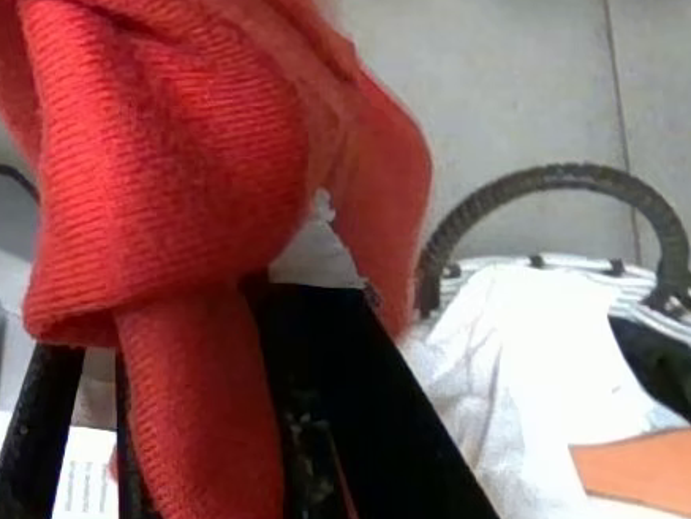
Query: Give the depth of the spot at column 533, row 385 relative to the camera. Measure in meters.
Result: 0.535 meters.
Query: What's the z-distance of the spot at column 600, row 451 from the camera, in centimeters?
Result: 52.1 centimeters.
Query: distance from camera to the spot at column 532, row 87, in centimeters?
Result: 96.0 centimeters.
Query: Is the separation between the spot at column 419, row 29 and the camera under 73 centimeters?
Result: No.
